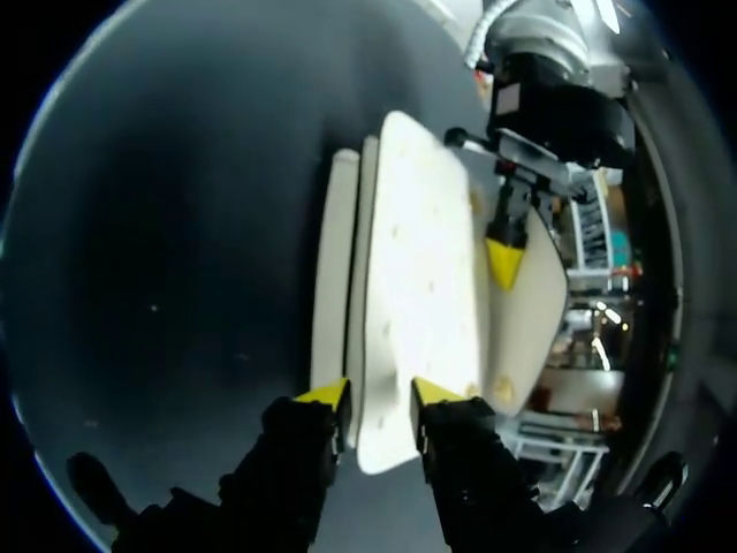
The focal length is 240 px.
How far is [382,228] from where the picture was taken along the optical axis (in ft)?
0.380

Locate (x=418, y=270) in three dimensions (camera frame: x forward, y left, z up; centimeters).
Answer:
(13.1, -2.1, 0.9)

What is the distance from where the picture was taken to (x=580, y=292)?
252.8 cm

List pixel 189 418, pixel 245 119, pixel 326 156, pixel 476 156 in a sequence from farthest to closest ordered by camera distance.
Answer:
pixel 476 156
pixel 326 156
pixel 245 119
pixel 189 418

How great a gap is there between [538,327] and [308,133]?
0.206 m

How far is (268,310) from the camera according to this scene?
0.405 ft

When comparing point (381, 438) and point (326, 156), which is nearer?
point (381, 438)

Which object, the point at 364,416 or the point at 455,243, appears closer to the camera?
the point at 364,416

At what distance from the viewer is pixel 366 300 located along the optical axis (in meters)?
0.110

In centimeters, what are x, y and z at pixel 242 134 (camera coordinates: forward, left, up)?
(10.6, 8.0, 8.9)

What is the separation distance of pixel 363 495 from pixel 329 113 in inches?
12.96

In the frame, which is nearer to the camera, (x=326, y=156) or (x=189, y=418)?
(x=189, y=418)

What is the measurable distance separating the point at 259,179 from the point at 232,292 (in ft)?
0.213

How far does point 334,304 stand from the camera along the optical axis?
0.134 meters

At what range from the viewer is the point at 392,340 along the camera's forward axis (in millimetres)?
118

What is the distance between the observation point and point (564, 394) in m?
3.361

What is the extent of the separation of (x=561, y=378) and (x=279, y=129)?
5317 millimetres

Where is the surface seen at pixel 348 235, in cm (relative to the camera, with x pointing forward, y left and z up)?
(13.6, 1.7, 2.9)

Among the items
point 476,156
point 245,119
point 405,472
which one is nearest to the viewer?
point 245,119

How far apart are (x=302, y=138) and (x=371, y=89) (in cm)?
11.6

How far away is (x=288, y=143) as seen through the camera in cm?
12.9

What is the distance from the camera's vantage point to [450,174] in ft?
0.517

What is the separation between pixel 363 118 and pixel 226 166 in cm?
12.9
